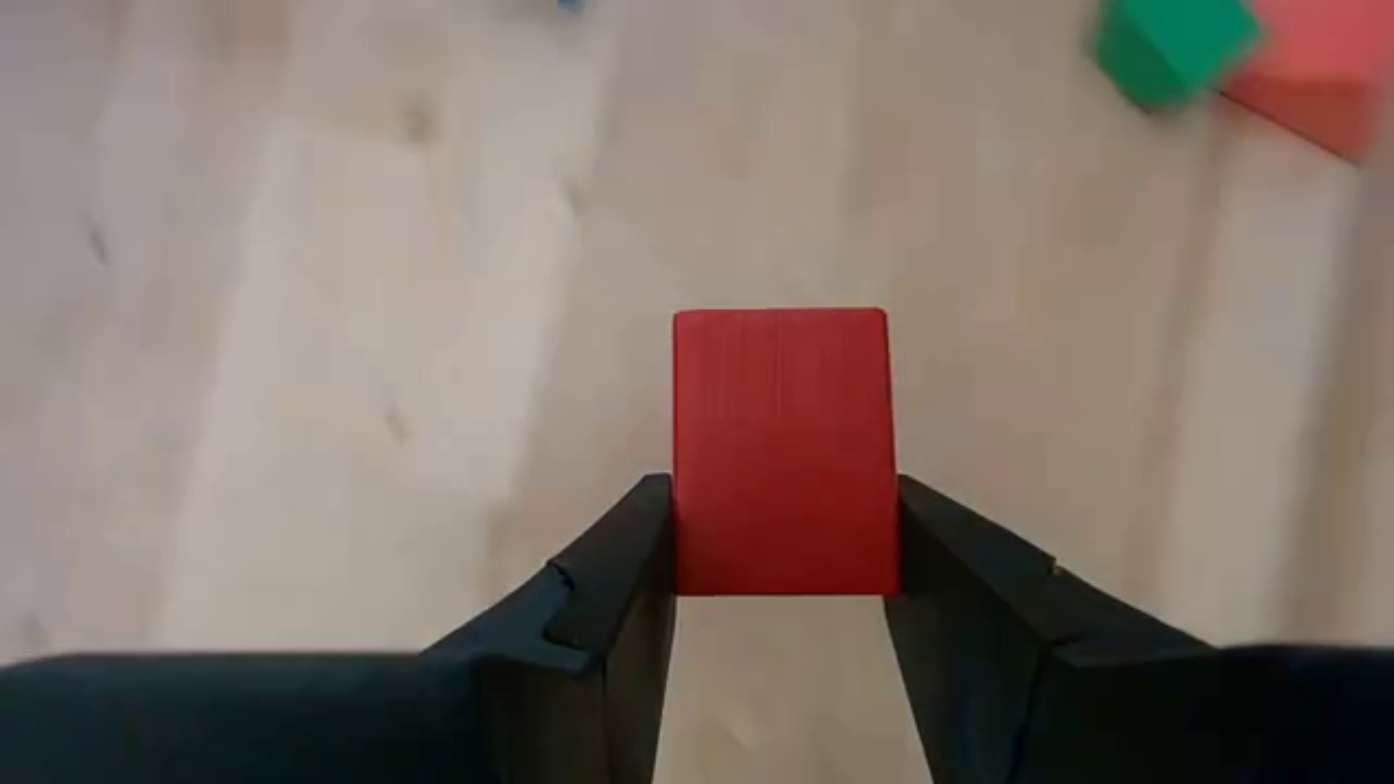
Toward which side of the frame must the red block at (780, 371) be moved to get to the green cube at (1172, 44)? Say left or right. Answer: right
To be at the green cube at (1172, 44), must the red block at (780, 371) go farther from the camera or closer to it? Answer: farther
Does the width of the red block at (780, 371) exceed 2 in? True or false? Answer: false
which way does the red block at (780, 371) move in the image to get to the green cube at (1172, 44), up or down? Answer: up
